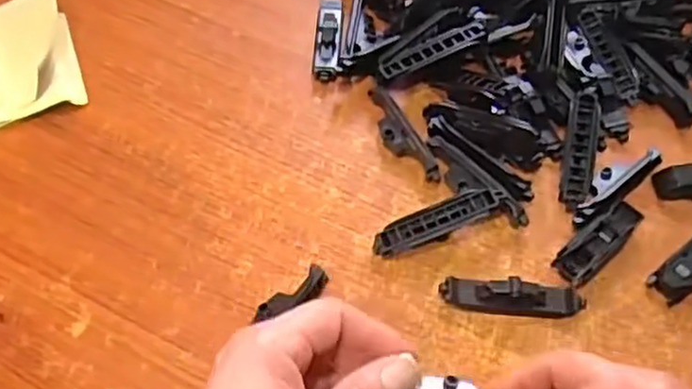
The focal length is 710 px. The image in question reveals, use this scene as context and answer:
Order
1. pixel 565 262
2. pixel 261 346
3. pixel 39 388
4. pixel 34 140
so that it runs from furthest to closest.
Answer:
1. pixel 34 140
2. pixel 565 262
3. pixel 39 388
4. pixel 261 346

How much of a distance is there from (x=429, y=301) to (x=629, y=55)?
23.1 cm

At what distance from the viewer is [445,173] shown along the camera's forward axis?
0.46 m

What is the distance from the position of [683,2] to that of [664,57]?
7.0cm

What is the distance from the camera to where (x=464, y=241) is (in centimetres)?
43.7

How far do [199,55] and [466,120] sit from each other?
19.8cm

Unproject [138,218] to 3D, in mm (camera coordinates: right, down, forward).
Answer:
(-128, 15, 439)

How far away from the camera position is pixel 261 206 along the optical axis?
0.45 meters

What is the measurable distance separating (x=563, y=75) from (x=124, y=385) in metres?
0.34

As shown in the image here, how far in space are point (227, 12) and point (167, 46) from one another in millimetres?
53

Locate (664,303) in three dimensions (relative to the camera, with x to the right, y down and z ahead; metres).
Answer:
(0.186, 0.064, 0.415)

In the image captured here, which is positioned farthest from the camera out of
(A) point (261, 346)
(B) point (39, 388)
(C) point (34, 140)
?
(C) point (34, 140)

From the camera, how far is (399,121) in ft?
1.54

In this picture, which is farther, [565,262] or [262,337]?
[565,262]

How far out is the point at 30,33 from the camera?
0.50 metres

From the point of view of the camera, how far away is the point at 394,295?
41.6 cm

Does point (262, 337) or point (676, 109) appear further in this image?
point (676, 109)

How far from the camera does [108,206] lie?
17.43 inches

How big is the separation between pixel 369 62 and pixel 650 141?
0.20 meters

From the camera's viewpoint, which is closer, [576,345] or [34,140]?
[576,345]

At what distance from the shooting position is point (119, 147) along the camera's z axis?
469 mm

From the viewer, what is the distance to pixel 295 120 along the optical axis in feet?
1.59

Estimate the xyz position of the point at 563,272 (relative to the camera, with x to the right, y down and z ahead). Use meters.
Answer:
(0.128, 0.046, 0.419)
